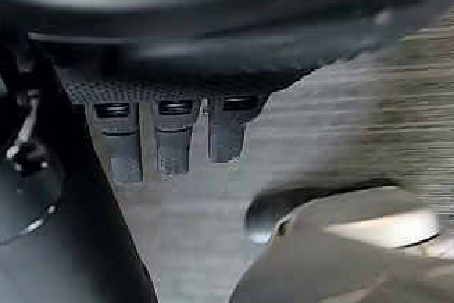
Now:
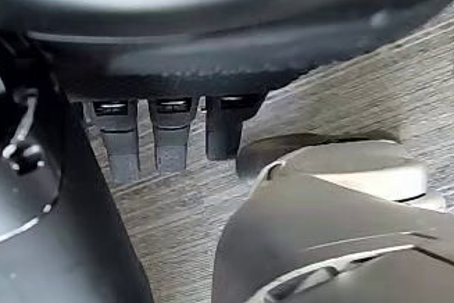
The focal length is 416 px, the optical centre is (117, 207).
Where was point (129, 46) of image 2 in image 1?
on the gripper
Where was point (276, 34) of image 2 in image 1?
on the gripper
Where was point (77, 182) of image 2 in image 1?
on the gripper
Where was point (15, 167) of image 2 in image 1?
on the gripper
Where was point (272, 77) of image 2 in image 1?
on the gripper
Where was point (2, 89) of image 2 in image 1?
on the gripper
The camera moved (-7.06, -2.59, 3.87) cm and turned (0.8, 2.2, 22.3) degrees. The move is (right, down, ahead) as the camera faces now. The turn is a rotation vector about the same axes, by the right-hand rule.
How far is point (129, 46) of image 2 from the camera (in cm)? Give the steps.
Match in image 1: it moves with the camera, so can't triangulate
Depth ≈ 6.5 cm
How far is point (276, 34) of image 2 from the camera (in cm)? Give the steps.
Match in image 1: it moves with the camera, so can't triangulate
Depth ≈ 6.0 cm
